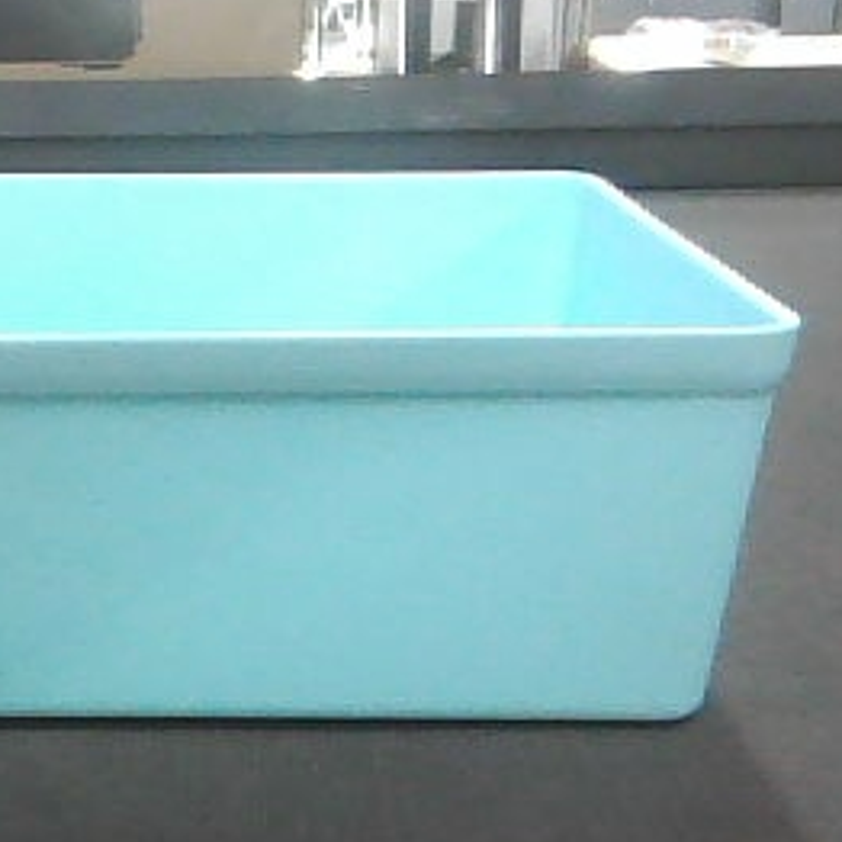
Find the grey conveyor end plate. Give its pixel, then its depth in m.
(695, 133), 1.071 m
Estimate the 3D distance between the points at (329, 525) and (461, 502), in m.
0.031
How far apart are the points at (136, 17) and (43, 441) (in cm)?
83.0
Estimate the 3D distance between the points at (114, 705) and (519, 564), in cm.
10.4
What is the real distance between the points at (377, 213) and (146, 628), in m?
0.247
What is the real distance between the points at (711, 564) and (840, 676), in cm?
7.1
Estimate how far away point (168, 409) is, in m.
0.360
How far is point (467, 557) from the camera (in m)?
0.371
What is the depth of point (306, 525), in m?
0.371
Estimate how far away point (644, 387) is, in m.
0.349
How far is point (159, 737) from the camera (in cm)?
39.3
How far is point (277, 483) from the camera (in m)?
0.367
